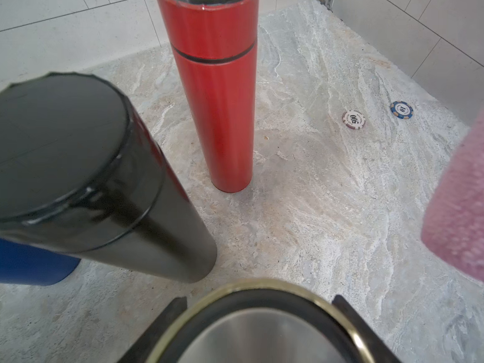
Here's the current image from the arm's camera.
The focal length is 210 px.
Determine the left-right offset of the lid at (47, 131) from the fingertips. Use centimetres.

Left 7.3 cm.

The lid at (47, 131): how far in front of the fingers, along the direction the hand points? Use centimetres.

1.1 cm.

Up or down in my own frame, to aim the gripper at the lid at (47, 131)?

Up.

